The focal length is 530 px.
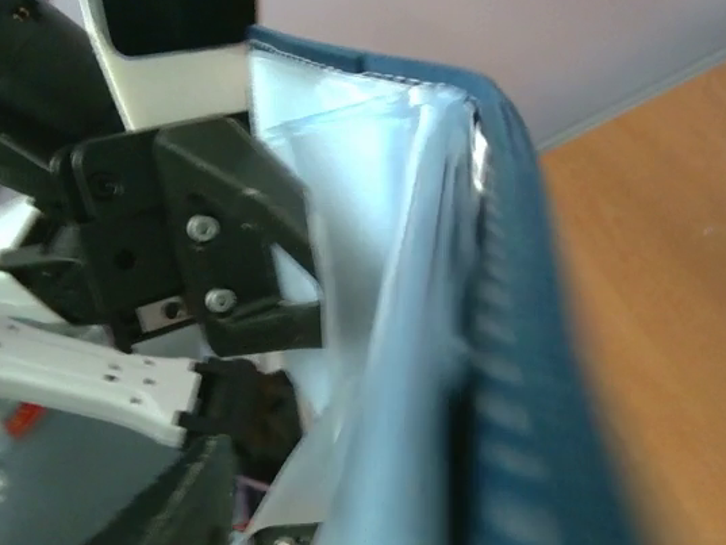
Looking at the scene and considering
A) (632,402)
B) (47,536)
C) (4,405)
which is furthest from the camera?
(4,405)

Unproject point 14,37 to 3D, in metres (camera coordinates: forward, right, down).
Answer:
(0.184, -0.126, -0.085)

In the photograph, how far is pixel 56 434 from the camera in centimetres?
69.2

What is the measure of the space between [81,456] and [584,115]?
31.35 inches

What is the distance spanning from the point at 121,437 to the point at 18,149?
21.23 inches

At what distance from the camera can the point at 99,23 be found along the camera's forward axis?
129mm

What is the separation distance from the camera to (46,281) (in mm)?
268

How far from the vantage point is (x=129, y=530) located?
0.194 feet

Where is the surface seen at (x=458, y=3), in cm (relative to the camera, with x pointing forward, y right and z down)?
(58.7, 10.5, -29.5)

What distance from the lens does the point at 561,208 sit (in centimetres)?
59.2

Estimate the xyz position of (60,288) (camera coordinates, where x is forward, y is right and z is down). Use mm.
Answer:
(269, -159, 8)

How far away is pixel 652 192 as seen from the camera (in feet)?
1.833

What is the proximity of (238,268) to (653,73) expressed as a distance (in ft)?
2.469

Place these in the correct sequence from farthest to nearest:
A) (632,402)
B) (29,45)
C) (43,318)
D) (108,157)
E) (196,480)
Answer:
(632,402) > (43,318) > (29,45) > (108,157) > (196,480)

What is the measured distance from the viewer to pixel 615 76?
701 millimetres

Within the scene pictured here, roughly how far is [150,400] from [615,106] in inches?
25.48

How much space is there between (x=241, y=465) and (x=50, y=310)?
0.238 meters

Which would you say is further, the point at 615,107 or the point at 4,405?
the point at 4,405

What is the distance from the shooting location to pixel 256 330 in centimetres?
13.5

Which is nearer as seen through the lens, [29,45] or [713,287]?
[29,45]

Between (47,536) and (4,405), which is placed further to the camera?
(4,405)

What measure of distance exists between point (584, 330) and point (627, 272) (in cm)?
7.4

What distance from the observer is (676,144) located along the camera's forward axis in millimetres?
583
